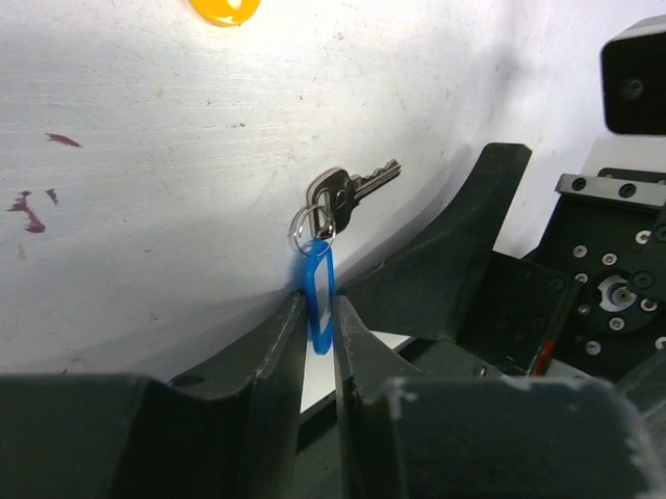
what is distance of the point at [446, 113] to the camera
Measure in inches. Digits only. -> 7.4
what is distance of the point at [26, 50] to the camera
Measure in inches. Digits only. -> 2.8
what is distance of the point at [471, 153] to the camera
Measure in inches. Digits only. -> 8.8
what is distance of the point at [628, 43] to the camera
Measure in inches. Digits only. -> 6.4
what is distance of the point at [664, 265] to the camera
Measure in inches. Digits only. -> 5.7
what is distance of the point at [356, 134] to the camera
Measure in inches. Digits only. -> 5.8
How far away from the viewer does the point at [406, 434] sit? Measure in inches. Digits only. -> 1.2
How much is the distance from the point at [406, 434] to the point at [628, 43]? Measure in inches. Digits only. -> 7.9
